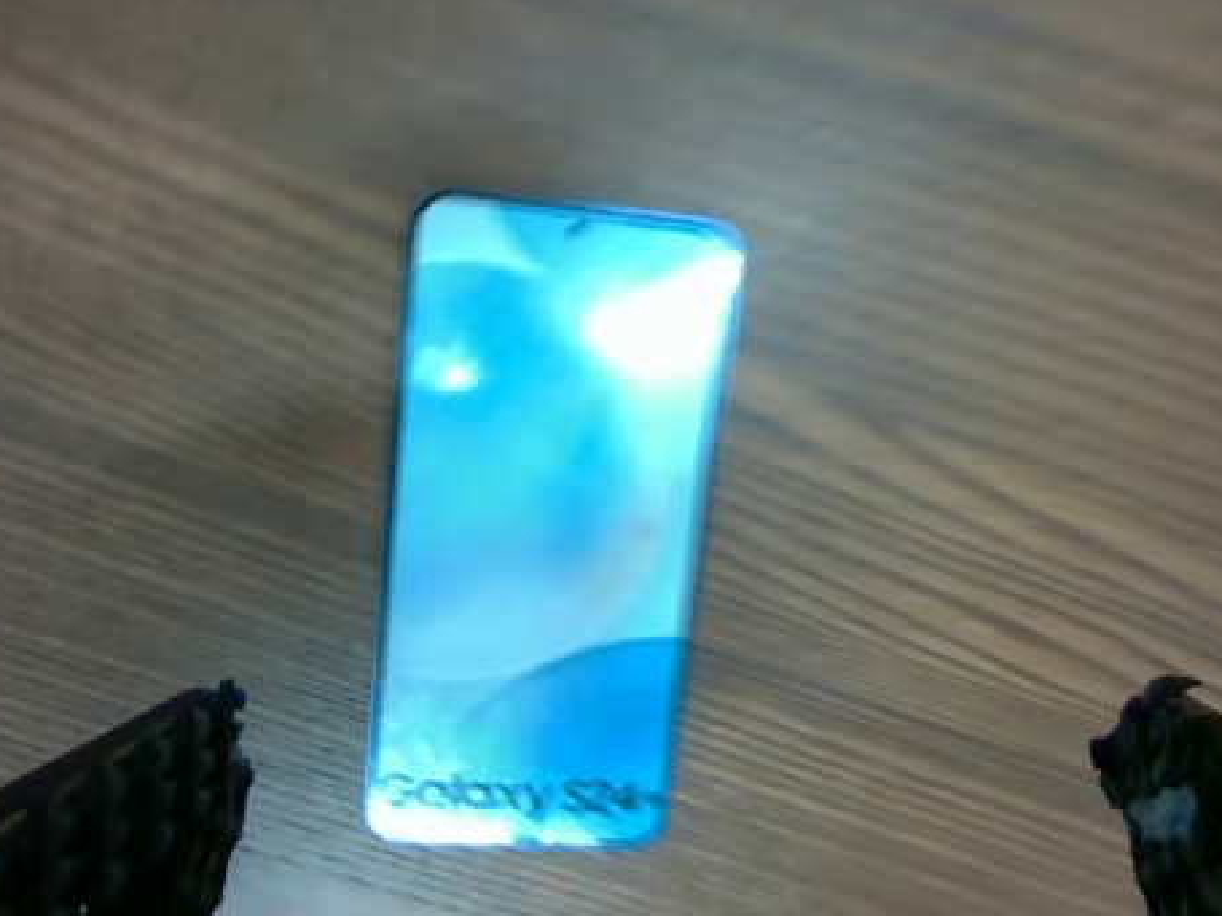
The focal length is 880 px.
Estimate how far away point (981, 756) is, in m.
0.25
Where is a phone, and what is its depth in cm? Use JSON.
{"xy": [570, 296], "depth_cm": 20.2}
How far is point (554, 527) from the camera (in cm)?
20.8
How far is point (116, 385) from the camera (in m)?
0.20
